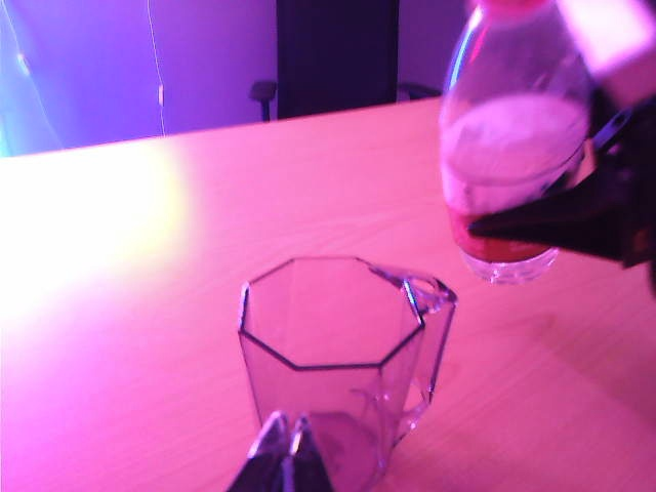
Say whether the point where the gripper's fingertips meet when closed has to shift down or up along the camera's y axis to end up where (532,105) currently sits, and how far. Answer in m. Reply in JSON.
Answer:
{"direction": "up", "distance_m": 0.100}

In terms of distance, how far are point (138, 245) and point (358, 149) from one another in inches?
14.36

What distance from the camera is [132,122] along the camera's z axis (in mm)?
1740

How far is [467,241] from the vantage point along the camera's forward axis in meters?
0.295

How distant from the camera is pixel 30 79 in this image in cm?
152.9

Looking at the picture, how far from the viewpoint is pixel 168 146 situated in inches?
26.56

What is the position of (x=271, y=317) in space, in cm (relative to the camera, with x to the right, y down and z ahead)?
(-3.2, 3.5, 22.9)

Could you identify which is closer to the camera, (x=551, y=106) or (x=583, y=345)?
(x=551, y=106)

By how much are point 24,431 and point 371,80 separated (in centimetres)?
168.2

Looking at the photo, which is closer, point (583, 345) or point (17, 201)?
point (583, 345)

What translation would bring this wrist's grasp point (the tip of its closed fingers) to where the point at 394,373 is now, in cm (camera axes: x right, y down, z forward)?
(3.2, 1.2, 8.9)

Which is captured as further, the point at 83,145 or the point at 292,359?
the point at 83,145

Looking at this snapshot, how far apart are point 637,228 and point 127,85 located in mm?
1793

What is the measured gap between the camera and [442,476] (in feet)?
0.811

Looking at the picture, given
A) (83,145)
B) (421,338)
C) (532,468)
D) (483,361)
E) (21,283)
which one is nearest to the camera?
(421,338)

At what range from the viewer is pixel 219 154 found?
652 mm

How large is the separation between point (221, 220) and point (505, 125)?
33.8 centimetres

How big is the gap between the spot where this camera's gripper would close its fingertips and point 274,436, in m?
0.008

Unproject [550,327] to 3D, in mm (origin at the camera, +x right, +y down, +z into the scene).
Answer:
(162, 61, 354)

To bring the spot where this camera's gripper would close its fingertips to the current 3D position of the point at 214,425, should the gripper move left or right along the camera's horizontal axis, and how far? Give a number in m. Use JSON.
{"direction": "left", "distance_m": 0.061}

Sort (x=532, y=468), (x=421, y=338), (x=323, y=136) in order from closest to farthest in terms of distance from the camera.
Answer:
(x=421, y=338)
(x=532, y=468)
(x=323, y=136)

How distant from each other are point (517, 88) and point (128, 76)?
1.760 meters

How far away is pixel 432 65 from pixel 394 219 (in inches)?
78.37

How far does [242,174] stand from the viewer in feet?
1.943

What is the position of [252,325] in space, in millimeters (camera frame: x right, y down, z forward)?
(-38, 35, 209)

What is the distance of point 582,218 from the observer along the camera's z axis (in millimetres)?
241

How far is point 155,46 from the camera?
1661mm
